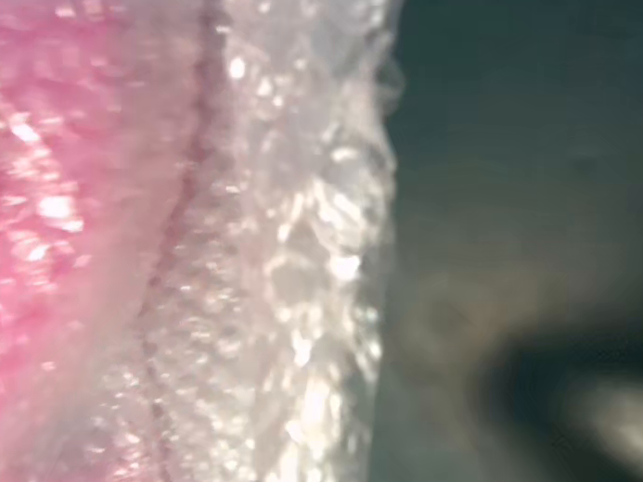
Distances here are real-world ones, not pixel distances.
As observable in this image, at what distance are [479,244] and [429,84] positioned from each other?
0.02 metres

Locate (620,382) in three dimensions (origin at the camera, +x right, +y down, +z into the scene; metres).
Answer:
(0.039, 0.017, 0.087)

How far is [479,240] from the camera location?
98 mm

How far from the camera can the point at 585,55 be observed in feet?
0.27

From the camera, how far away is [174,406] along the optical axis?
14.7cm

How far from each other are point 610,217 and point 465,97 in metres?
0.03

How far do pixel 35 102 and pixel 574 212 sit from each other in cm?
9.1

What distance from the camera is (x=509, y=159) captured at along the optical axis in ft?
0.30

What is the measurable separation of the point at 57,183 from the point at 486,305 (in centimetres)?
8.1

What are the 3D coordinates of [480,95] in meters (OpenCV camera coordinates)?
(0.023, -0.020, 0.093)

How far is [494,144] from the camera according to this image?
0.09 meters

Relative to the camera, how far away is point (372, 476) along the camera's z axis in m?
0.12

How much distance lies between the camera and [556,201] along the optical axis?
0.09 meters

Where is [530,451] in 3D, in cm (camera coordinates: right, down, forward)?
(3.0, 2.9, 9.9)

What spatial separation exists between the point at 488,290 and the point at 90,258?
3.04 inches

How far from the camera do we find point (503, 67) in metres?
0.09

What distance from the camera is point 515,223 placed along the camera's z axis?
93 mm

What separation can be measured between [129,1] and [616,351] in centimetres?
8.7
